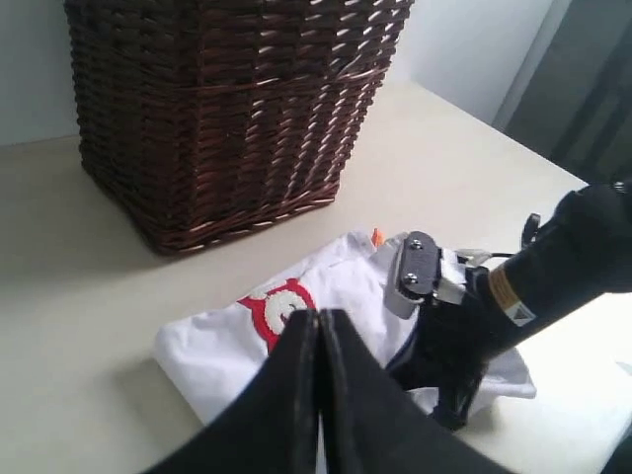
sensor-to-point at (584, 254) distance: 338 mm.
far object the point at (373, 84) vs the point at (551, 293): The point at (373, 84).
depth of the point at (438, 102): 1069 mm.
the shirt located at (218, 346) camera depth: 448 mm.
